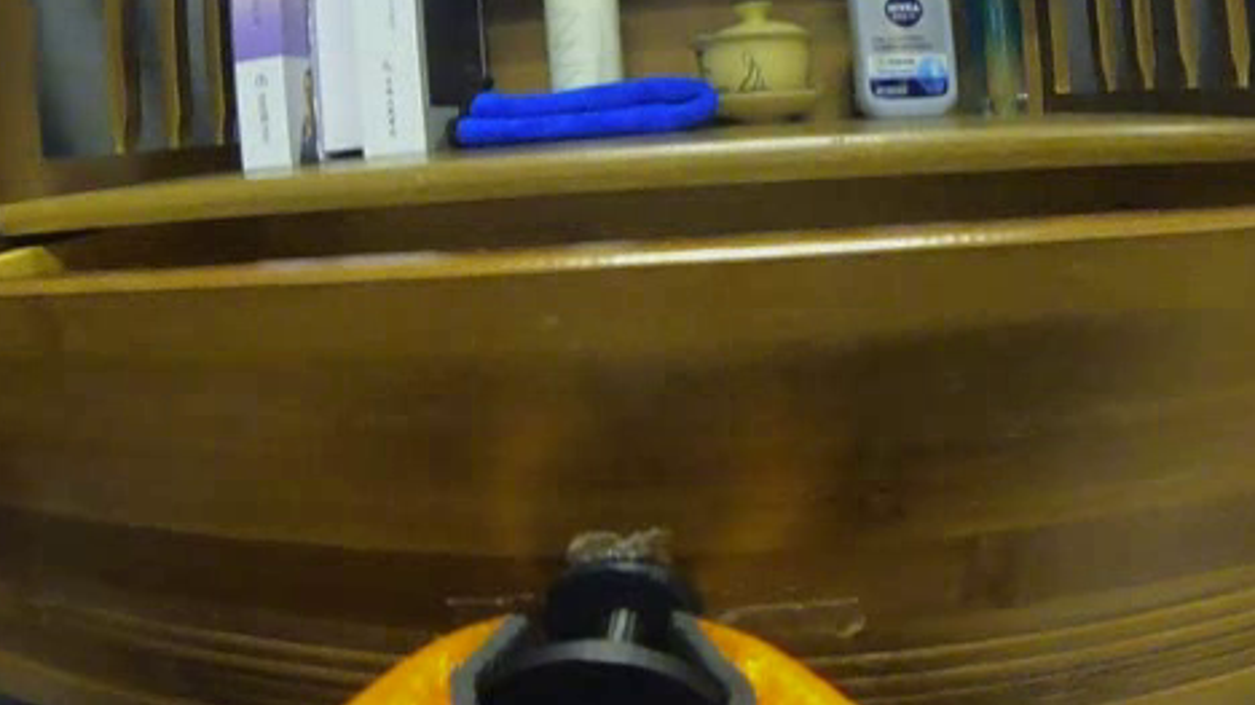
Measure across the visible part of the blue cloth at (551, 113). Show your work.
True size ≈ 13.4 cm
Opposite edges: (458, 121), (717, 99)
Size in the image = √((717 − 458)² + (121 − 99)²) = 260 px
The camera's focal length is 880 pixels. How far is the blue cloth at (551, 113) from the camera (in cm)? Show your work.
Distance from the camera = focal length × true size ÷ size in the image = 880 × 13.4 ÷ 260 = 45.4 cm
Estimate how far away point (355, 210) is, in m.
0.285
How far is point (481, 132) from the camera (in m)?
0.435
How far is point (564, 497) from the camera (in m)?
0.149
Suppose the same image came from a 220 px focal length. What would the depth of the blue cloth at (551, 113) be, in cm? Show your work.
Distance from the camera = focal length × true size ÷ size in the image = 220 × 13.4 ÷ 260 = 11.3 cm
